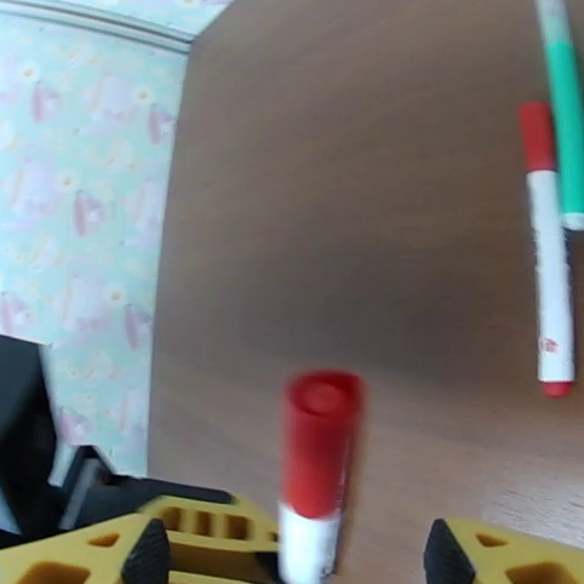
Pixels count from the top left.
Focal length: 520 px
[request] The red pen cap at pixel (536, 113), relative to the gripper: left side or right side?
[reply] Right
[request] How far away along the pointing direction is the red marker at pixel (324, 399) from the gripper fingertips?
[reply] 0.025 m
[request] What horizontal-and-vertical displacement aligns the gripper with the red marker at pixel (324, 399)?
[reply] Right 0.001 m; up 0.014 m
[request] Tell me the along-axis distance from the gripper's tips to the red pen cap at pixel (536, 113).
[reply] 0.183 m
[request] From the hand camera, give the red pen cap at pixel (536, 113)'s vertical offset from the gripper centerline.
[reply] Up 0.054 m
